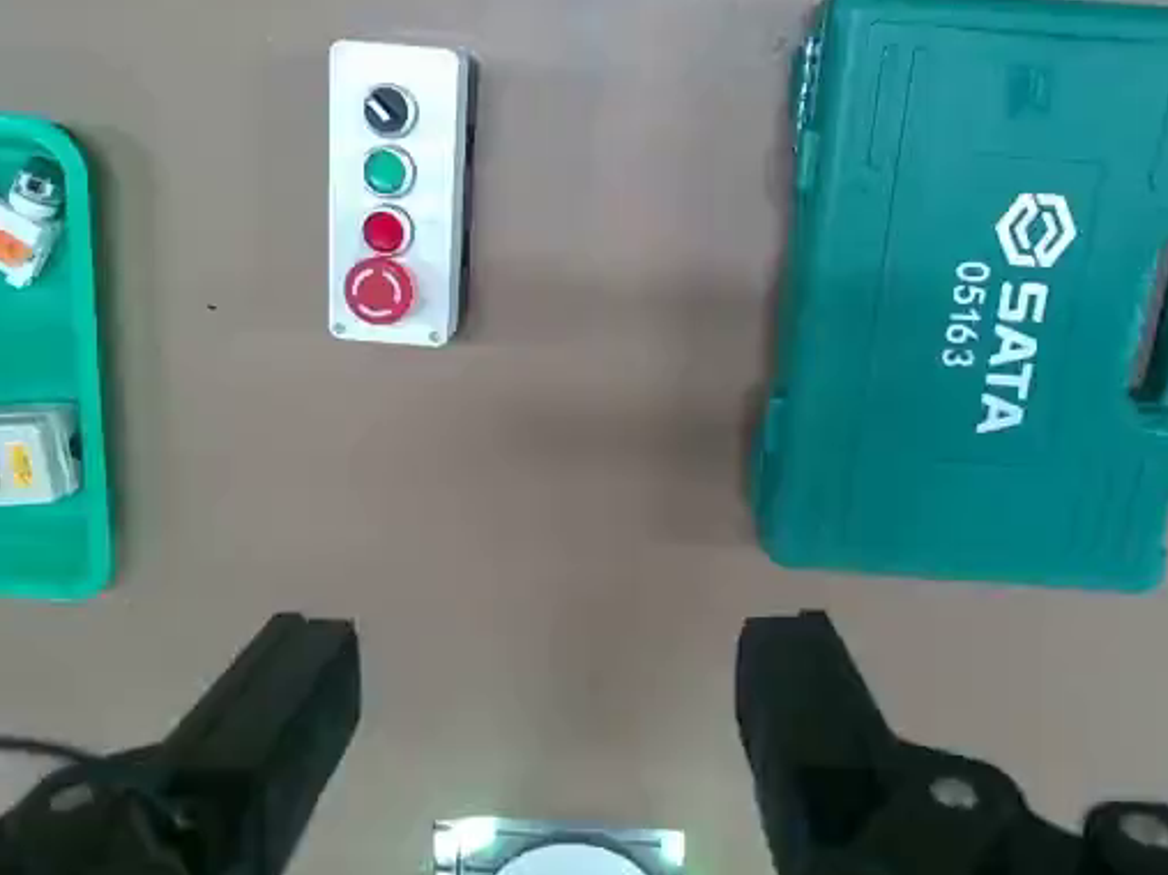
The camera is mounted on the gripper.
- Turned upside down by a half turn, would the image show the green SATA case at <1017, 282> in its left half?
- yes
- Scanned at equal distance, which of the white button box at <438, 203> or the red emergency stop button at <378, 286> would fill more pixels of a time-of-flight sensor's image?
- the white button box
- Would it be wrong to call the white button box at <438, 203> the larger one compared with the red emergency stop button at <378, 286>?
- no
